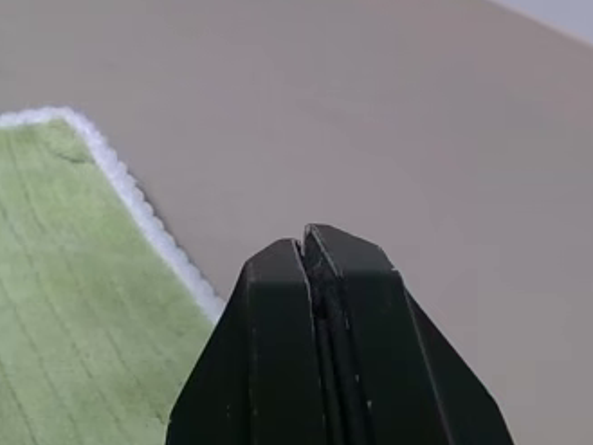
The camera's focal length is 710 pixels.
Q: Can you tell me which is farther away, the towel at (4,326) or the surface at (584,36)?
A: I think the surface at (584,36).
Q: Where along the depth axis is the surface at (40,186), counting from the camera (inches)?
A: 12.1 in, roughly.
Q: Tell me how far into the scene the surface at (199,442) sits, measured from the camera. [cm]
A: Looks like 6.2 cm.
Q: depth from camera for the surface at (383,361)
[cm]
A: It's about 6.7 cm away.
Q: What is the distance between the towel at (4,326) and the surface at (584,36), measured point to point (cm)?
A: Estimated: 61.2 cm.
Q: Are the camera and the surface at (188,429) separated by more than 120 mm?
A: No
